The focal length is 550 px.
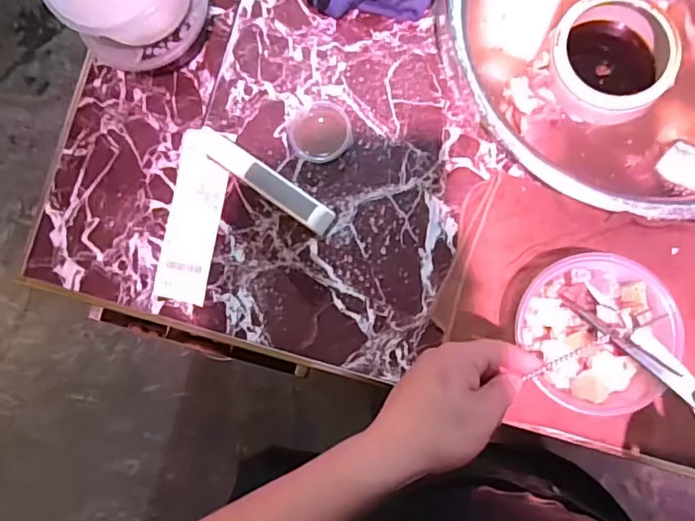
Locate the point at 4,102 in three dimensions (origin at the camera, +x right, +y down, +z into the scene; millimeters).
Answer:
(-920, -425, 1480)

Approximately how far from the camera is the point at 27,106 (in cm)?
147.3

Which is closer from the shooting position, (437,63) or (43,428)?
(437,63)

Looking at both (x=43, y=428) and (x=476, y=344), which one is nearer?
(x=476, y=344)

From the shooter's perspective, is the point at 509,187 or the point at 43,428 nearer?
the point at 509,187

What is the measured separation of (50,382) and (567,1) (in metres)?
1.462

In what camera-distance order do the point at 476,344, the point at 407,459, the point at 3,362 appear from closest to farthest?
the point at 407,459, the point at 476,344, the point at 3,362

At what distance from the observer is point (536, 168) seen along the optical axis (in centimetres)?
55.8

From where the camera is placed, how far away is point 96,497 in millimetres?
1380

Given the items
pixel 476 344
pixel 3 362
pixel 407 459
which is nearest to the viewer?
pixel 407 459

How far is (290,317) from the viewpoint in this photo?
57.3cm

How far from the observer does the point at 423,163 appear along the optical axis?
1.887ft

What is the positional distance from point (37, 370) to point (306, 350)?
1181mm

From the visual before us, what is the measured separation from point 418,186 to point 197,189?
0.239 metres

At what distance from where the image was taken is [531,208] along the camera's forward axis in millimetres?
551

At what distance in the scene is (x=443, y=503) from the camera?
1.173 feet

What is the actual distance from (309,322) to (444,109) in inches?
10.45

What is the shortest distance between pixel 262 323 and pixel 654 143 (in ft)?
1.503

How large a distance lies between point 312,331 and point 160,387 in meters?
0.953

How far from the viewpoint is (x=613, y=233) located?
53.3cm

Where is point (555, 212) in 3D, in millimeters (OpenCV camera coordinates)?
(209, -48, 546)

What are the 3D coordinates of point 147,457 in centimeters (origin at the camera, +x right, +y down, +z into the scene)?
(-49.6, 49.1, 137.4)

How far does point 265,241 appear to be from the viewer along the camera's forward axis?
1.917ft
